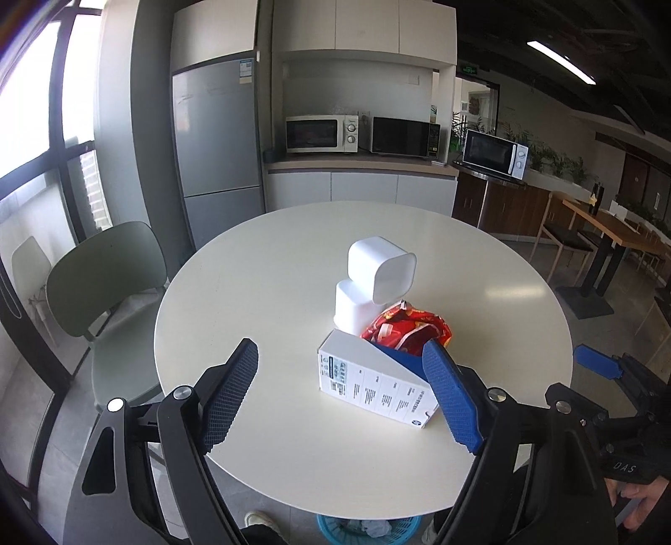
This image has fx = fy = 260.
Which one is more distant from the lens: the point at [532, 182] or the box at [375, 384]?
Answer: The point at [532, 182].
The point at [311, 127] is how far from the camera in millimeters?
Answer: Roughly 1383 millimeters.
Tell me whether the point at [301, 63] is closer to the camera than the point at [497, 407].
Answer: No.
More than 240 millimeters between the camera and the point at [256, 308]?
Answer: Yes.
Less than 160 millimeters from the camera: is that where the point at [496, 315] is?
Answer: No.
